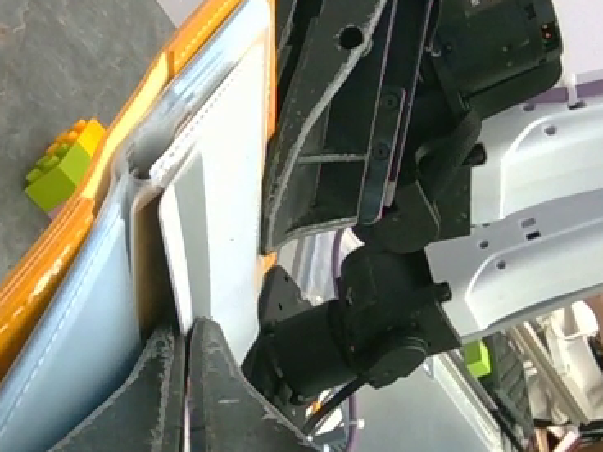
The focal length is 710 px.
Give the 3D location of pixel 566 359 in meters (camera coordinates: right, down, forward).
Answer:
(0.500, 0.259, 1.442)

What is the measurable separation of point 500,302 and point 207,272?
0.365m

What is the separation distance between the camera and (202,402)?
95mm

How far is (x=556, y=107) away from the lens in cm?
38.3

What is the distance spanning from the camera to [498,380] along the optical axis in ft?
3.412

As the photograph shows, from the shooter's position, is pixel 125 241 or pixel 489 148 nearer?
pixel 125 241

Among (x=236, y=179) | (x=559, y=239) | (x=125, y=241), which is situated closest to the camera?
(x=125, y=241)

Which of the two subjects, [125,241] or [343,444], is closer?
[125,241]

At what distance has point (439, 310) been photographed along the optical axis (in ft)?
1.549

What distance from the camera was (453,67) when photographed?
32.8cm

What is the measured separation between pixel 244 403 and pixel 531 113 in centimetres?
32.1

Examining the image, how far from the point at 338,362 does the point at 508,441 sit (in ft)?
2.004

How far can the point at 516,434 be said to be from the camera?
107.7 cm

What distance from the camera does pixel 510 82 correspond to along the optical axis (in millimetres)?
345

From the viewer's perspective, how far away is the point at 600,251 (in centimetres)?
45.9

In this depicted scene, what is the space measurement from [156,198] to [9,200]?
0.298 meters

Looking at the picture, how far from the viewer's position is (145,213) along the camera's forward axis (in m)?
0.120

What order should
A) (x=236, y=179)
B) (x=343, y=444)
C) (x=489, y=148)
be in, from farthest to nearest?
(x=343, y=444), (x=489, y=148), (x=236, y=179)

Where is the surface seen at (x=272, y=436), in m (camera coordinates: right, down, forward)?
(-0.004, 0.025, 0.085)

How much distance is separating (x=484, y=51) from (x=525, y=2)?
0.080 ft

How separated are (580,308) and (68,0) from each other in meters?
1.297

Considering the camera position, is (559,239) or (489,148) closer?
(489,148)

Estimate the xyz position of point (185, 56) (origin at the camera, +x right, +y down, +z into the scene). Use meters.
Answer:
(-0.024, -0.034, 0.142)
